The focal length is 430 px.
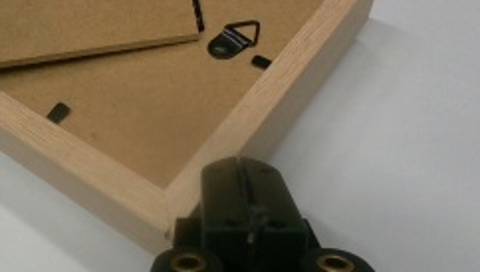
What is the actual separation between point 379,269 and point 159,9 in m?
0.103

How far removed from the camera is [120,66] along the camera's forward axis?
116 mm

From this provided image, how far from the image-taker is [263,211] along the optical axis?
0.250 ft

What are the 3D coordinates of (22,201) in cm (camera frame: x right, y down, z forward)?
(-6.9, 2.1, 13.0)

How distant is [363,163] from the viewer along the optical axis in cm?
14.2

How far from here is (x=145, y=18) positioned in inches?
5.45

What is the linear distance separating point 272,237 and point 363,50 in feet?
0.397

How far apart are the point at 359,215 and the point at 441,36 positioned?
0.090m

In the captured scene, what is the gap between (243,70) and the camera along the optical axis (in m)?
0.122

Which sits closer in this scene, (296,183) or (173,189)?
(173,189)

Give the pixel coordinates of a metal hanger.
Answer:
(232,36)

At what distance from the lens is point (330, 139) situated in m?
0.148

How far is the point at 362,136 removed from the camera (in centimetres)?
14.9

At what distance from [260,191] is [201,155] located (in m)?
0.017

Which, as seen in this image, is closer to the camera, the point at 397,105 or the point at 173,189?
the point at 173,189

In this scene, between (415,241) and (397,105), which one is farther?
(397,105)

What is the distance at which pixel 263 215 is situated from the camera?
75 millimetres

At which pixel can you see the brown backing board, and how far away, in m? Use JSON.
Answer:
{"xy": [171, 96], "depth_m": 0.106}

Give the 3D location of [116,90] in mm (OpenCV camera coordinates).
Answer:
(-32, -12, 108)
